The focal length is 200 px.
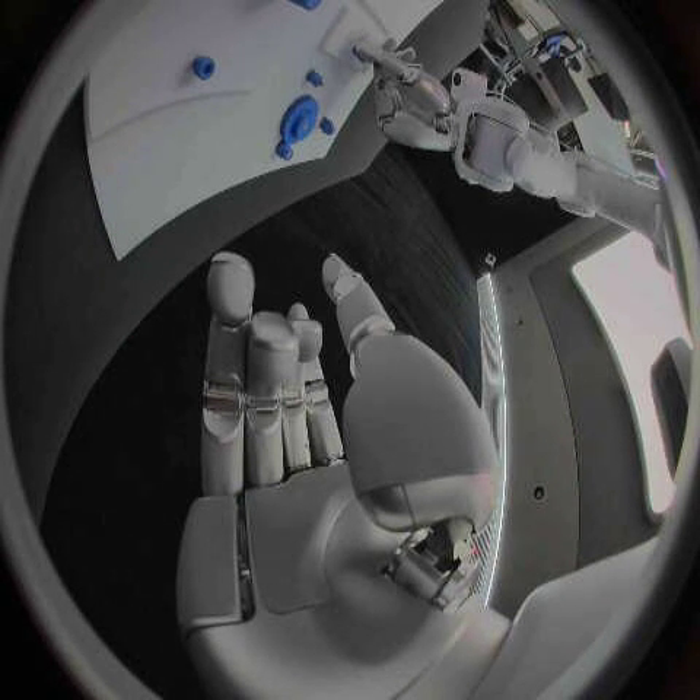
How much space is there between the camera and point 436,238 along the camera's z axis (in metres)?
1.80

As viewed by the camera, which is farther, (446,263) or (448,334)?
(446,263)

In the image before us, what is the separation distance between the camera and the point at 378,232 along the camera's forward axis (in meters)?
1.16

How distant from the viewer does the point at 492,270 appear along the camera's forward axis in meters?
2.33

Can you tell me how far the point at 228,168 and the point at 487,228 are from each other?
309.4 centimetres

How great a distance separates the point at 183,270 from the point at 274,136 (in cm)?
20.1

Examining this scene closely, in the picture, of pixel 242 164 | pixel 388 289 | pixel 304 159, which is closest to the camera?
pixel 242 164

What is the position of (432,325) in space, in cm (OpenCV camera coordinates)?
(58.3, -12.8, 122.3)

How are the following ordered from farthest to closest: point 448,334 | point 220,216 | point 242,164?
point 448,334 → point 220,216 → point 242,164

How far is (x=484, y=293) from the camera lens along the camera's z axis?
2.14 meters

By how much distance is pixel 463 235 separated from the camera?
2311mm

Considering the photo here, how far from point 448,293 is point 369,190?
94.3 centimetres

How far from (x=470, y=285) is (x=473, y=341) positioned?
812 millimetres

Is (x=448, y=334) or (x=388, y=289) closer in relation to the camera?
(x=388, y=289)

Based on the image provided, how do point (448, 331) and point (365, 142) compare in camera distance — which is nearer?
point (365, 142)

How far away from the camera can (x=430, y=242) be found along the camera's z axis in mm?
1648

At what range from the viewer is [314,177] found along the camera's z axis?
392 millimetres

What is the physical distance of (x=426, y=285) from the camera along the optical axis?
1328 mm

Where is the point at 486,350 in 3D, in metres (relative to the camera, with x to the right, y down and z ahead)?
(1.366, 0.006, 1.602)

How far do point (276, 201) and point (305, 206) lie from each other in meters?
0.60

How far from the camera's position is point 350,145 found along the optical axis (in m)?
0.39

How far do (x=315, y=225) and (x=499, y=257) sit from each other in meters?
2.80

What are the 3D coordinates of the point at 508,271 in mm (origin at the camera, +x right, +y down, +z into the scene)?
(2258, -860, 2073)
